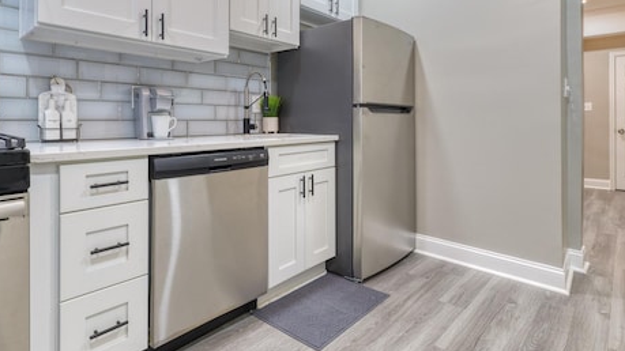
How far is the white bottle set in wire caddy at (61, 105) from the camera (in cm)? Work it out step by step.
Edge pixels: (57, 76), (57, 141)
Real size ≈ 31.3 cm
Size in pixels = 141 − 76 = 65 px
Focal length ≈ 350 px
Distance from the camera = focal length × real size ÷ size in pixels = 350 × 31.3 ÷ 65 = 168.5 cm
